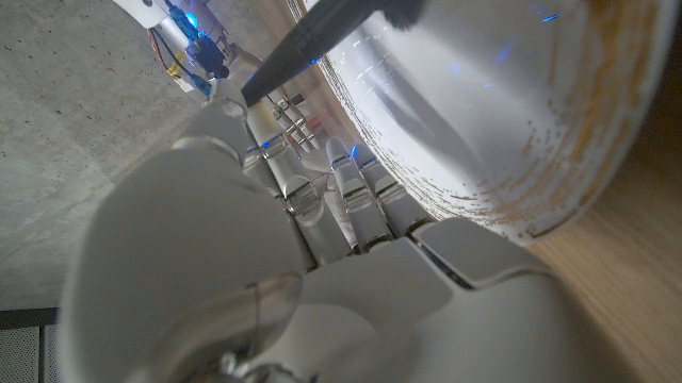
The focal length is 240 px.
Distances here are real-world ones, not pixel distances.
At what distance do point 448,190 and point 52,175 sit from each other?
44.67 inches

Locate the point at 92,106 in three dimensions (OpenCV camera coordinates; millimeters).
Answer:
(-689, -234, 676)

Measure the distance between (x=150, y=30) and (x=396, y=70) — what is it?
27.7 centimetres

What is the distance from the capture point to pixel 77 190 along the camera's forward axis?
0.828 m

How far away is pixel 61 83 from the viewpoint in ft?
1.993

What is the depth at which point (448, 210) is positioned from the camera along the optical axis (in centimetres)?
17.2

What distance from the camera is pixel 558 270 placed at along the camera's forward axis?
4.64 inches

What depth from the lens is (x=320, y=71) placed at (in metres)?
0.367

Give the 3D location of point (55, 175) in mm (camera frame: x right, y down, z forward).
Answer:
(-888, -64, 759)

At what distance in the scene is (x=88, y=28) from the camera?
0.562 m

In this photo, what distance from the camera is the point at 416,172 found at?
0.203m

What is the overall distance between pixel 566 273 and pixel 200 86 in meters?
0.394

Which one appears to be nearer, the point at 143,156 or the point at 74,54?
the point at 74,54

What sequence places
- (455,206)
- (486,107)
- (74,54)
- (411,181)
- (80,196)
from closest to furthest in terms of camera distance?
(486,107) → (455,206) → (411,181) → (74,54) → (80,196)

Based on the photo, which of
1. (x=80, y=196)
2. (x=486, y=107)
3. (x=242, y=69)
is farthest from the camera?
(x=80, y=196)

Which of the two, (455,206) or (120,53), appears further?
(120,53)

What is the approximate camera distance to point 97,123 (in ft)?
2.335

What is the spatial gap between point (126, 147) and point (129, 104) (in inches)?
6.29

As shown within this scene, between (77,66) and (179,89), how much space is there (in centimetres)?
22.1

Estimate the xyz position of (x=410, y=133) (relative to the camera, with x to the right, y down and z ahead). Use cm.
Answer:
(5.4, -4.2, 17.2)

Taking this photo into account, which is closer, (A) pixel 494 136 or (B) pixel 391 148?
(A) pixel 494 136

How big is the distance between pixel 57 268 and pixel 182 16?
4.546 ft

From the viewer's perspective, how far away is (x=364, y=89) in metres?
0.206
